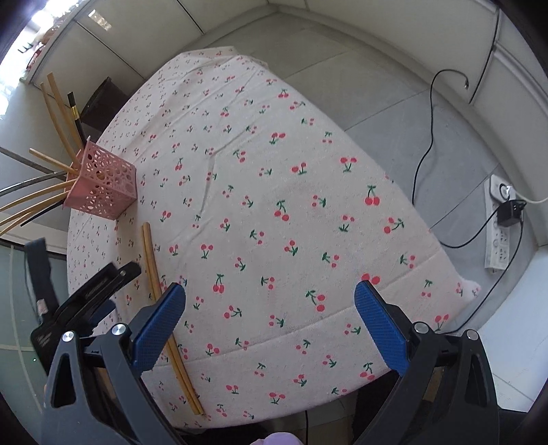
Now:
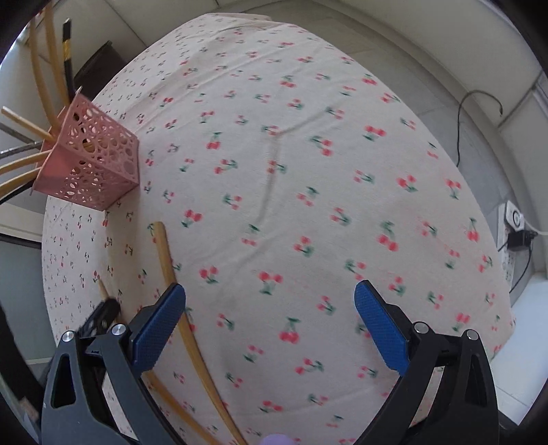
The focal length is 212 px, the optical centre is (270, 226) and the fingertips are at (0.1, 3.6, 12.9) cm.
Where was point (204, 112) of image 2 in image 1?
[174, 144]
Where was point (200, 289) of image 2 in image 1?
[169, 260]
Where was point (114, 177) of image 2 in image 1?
[119, 195]
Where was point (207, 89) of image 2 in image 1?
[176, 126]
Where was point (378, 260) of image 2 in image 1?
[274, 228]
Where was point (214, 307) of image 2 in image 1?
[176, 271]
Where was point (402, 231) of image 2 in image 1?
[293, 206]
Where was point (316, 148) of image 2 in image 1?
[236, 158]
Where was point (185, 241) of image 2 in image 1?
[161, 231]
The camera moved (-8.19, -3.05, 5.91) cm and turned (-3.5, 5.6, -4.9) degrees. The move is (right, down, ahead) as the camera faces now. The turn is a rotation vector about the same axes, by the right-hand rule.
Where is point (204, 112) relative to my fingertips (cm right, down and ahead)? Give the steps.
Same point in image 1: (174, 144)
Lens distortion: too large to triangulate
Estimated depth ≈ 17.3 cm
Right of the camera ≈ -6.2 cm
Down from the camera ≈ -10.8 cm
Offset = (right, down, depth) − fingertips = (-6.2, -10.8, 17.3) − (0.1, 3.6, 12.9) = (-6.3, -14.4, 4.4) cm
If I closed now, would that point be between the fingertips? no
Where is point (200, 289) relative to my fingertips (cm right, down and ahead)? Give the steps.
Same point in image 1: (169, 260)
Lens distortion: too large to triangulate
Estimated depth ≈ 14.1 cm
Right of the camera ≈ -5.0 cm
Down from the camera ≈ 4.5 cm
Offset = (right, down, depth) − fingertips = (-5.0, 4.5, 14.1) − (0.1, 3.6, 12.9) = (-5.1, 0.9, 1.2) cm
If I closed now, would that point be between the fingertips? no
